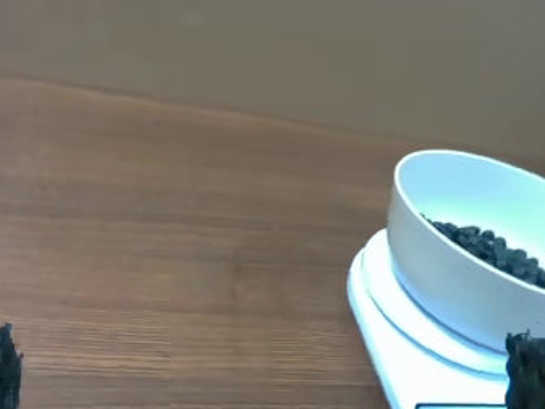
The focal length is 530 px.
Could you tell me how far to the left or right the bowl located at (x=458, y=188) is from the fingers?
14.4 centimeters to the right
Could you tell me how far to the left or right the scale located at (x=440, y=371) is from the fingers?
9.9 centimeters to the right
how far is the scale off the gripper line vertically in the hand cam
16.9 centimeters down
From the camera, how far is the bowl located at (x=458, y=188)?
41.0 centimeters
The scale — depth?
31.0 centimeters
